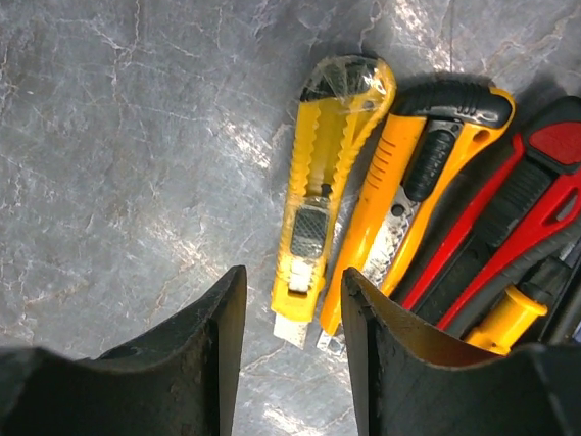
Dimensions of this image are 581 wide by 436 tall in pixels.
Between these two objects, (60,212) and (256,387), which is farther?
(256,387)

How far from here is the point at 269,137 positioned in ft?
0.540

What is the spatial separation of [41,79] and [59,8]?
30 mm

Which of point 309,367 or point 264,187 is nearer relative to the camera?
point 264,187

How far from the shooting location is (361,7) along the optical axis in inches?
5.40

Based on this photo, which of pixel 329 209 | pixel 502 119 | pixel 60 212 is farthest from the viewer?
pixel 60 212

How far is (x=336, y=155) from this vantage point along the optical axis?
155mm

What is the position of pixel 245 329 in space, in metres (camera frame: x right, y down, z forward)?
(-0.025, 0.062, 0.223)

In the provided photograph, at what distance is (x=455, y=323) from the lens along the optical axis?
167mm

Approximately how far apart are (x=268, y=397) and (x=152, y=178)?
158mm

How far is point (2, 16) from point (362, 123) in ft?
0.461

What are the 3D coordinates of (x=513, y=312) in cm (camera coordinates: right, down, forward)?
(9.6, 4.1, 16.9)

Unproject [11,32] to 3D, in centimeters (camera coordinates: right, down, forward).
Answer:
(-10.6, -7.1, 15.5)

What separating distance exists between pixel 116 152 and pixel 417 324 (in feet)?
0.476

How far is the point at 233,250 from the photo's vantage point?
0.644 feet

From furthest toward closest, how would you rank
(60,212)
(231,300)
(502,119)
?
(60,212) > (502,119) > (231,300)

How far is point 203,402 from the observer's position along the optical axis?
76 mm

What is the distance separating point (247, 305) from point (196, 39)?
131mm

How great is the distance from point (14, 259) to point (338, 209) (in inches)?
6.99

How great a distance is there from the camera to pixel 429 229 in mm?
170

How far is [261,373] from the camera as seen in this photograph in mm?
241

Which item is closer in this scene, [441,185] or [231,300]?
[231,300]

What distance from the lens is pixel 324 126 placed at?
0.149 metres
